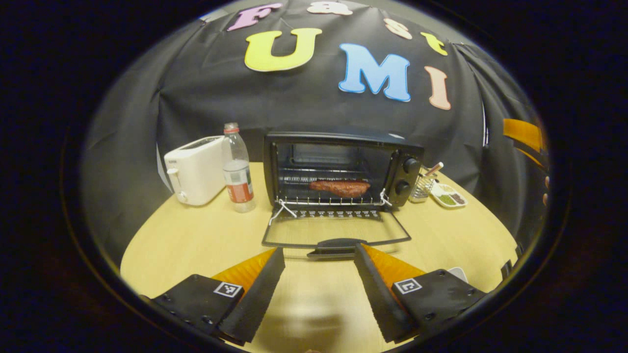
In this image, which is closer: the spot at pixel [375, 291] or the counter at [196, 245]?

the spot at pixel [375, 291]

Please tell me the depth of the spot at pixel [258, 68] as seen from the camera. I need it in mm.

468 millimeters

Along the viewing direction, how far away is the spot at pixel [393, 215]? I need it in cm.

36.9 centimeters

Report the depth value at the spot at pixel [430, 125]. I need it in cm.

62.5 centimeters

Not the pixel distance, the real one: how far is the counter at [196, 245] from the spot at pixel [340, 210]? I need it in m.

0.373 meters

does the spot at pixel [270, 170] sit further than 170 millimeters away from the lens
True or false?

true

